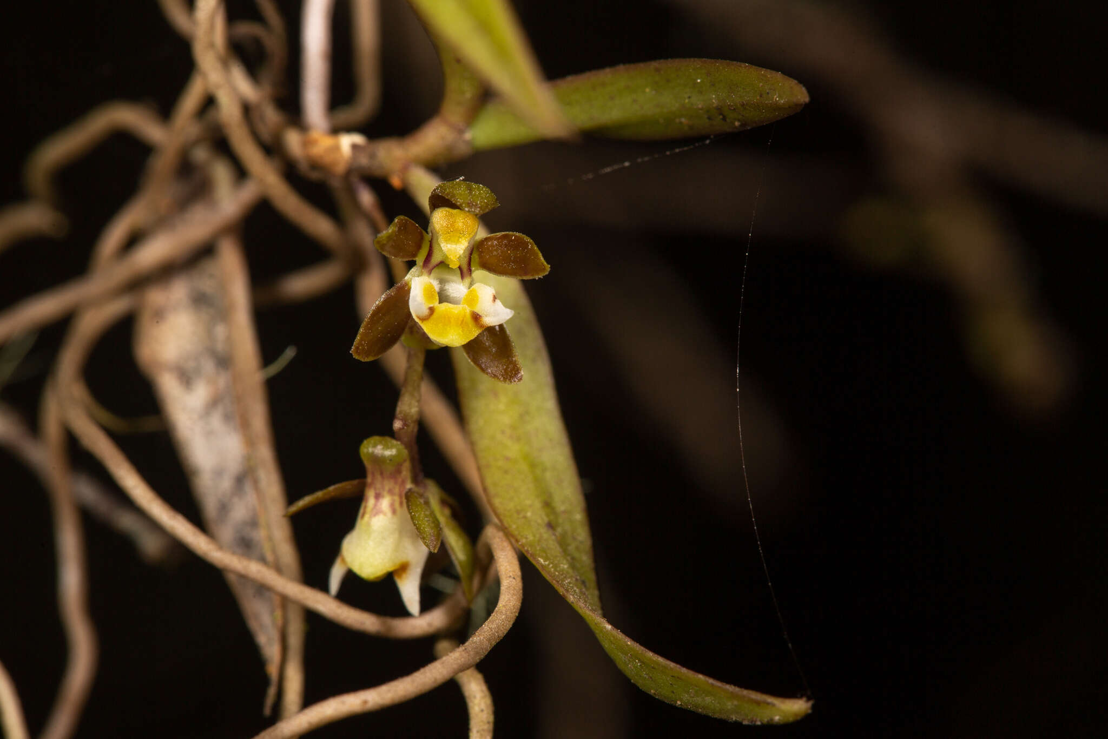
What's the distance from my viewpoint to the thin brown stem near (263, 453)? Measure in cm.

10.1 cm

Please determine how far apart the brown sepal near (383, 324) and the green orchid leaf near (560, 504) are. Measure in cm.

1.8 cm

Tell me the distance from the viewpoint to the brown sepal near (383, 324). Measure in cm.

8.4 cm

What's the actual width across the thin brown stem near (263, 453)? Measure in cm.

0.2 cm

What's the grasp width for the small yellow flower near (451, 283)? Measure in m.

0.011 m

